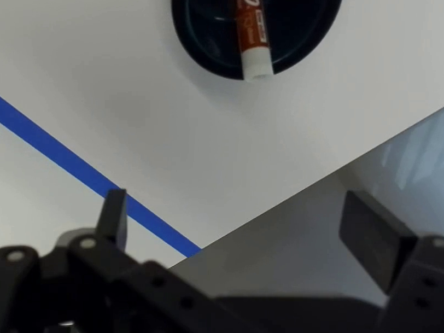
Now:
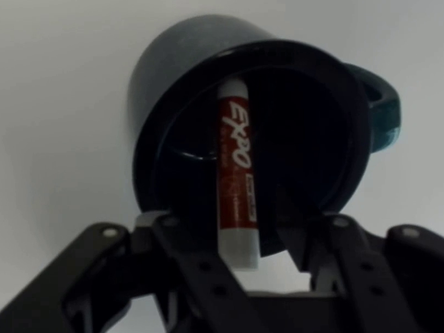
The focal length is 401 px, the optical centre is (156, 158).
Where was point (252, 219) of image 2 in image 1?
[263, 40]
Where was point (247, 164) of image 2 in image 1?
[256, 3]
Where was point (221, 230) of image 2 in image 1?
[242, 53]
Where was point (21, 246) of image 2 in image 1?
[113, 116]
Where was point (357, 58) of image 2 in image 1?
out of view
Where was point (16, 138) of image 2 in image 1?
[95, 30]
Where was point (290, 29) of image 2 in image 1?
out of view
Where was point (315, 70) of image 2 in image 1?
out of view
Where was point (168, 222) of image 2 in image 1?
on the gripper
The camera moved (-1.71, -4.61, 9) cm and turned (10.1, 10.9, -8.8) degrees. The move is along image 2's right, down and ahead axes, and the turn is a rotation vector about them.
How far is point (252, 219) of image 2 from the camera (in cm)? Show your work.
In image 1: (263, 40)
Lens distortion: small
Without the rotation = (263, 40) rotated by (-10.1, -10.9, 8.8) degrees = (193, 127)
Shift in y = 127 − 219 = -92 px
Pixels from centre = 127 − 158 = -31 px
Depth = (focal length × move down − pixels from centre × move ahead) / shift = (401 × (-4.61) − (-31) × 9) / (-92) = (-1848.61 − (-279)) / (-92) = -1569.61 / (-92) = 17.1 cm
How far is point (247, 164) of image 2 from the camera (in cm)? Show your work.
In image 1: (256, 3)
Lens distortion: small
Without the rotation = (256, 3) rotated by (-10.1, -10.9, 8.8) degrees = (191, 93)
Shift in y = 93 − 164 = -71 px
Pixels from centre = 93 − 158 = -65 px
Depth = (focal length × move down − pixels from centre × move ahead) / shift = (401 × (-4.61) − (-65) × 9) / (-71) = (-1848.61 − (-585)) / (-71) = -1263.61 / (-71) = 17.8 cm
